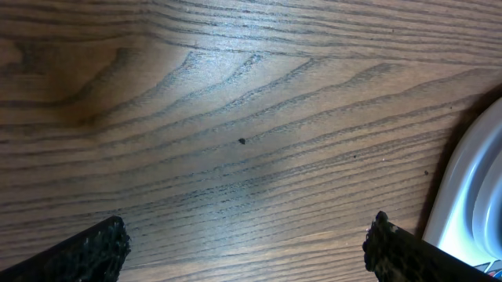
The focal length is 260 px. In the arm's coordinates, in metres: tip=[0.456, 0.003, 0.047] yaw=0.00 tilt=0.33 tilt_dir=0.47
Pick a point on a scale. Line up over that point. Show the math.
Scale: at (464, 224)
Going straight down, the gripper lands at: (222, 173)
Offset right in the image ≈ 0.184 m
Offset up in the image ≈ -0.057 m
Image right, in the arm's axes = (cos(yaw), sin(yaw)) = (cos(0.00), sin(0.00)) = (1.000, 0.000)
Image up, in the arm's axes = (-sin(yaw), cos(yaw)) = (0.000, 1.000)
Move = offset right × image right + offset up × image up = 0.184 × (1.000, 0.000) + (-0.057) × (0.000, 1.000) = (0.184, -0.057) m
Goal = tip + move = (0.456, 0.003) + (0.184, -0.057) = (0.640, -0.054) m
Length of the move = √(0.184² + (-0.057)²) = 0.193 m
Lined up before moving (within 0.02 m)? 0.193 ≥ 0.02, so no
